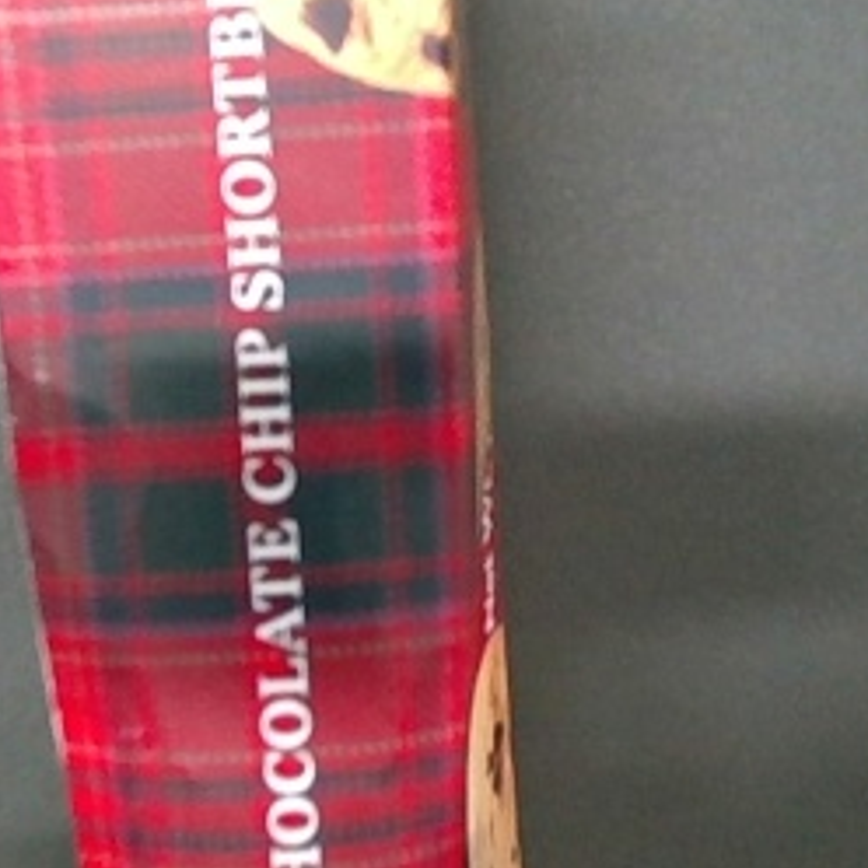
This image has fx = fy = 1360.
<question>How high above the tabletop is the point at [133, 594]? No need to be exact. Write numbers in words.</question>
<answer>four inches</answer>
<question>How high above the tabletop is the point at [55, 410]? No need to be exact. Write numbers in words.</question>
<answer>four inches</answer>
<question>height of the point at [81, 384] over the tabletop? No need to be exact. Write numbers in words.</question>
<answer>four inches</answer>
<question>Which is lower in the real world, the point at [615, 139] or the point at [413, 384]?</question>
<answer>the point at [615, 139]</answer>
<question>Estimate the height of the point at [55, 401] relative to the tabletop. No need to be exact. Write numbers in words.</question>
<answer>four inches</answer>
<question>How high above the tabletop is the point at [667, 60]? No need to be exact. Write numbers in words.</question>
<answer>zero inches</answer>
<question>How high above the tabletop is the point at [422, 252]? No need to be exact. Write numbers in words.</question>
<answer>four inches</answer>
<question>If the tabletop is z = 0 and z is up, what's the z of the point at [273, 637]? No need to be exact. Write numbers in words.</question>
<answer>three inches</answer>
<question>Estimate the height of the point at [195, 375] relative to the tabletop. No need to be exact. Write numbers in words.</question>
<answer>four inches</answer>
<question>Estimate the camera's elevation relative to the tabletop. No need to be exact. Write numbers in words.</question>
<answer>eight inches</answer>
